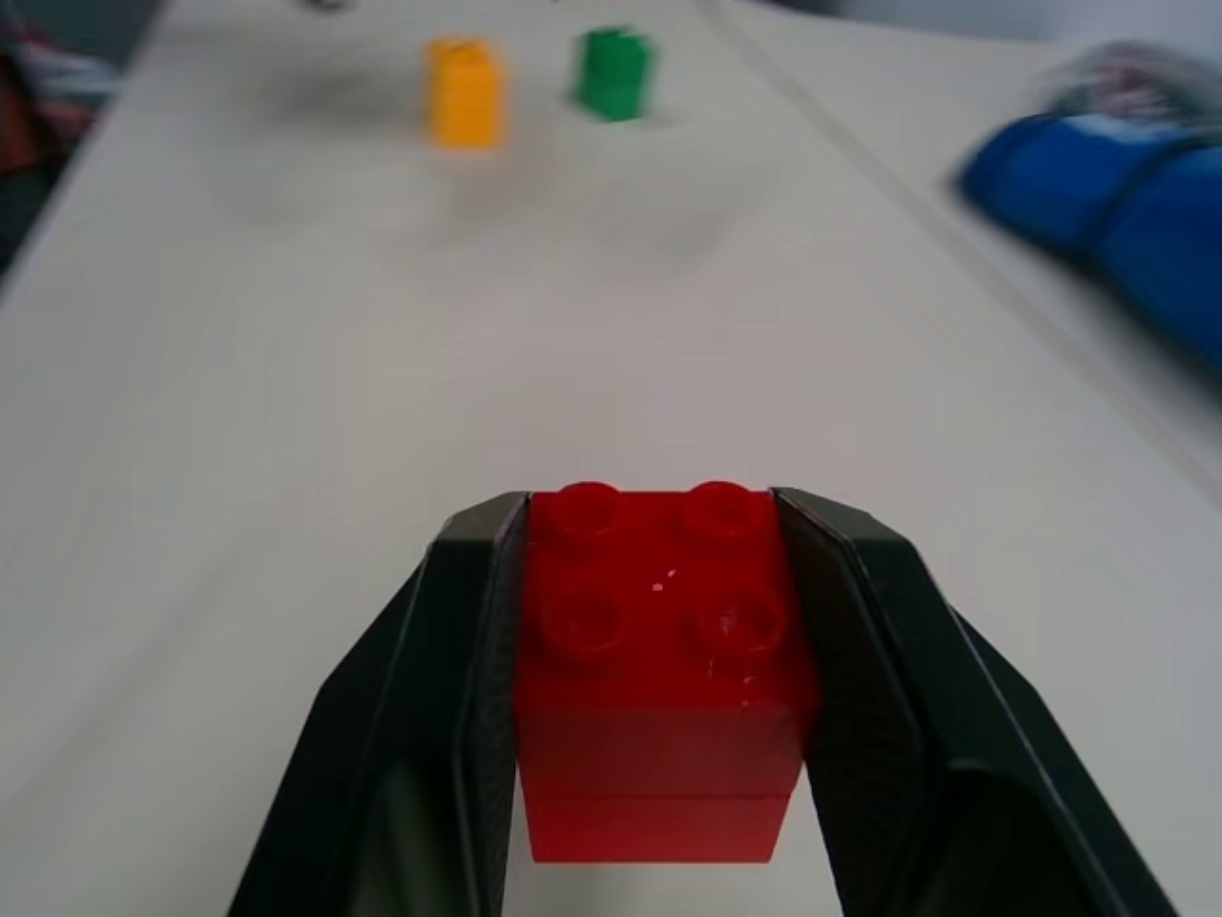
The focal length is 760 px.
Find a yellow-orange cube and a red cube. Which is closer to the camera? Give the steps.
Yellow-orange cube: at (466, 92), depth ≈ 33.4 cm
Red cube: at (657, 669), depth ≈ 7.6 cm
Depths: 7.6 < 33.4
Closer: red cube
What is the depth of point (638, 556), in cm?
8.7
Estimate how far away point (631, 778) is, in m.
0.08
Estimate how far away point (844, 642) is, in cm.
6.9
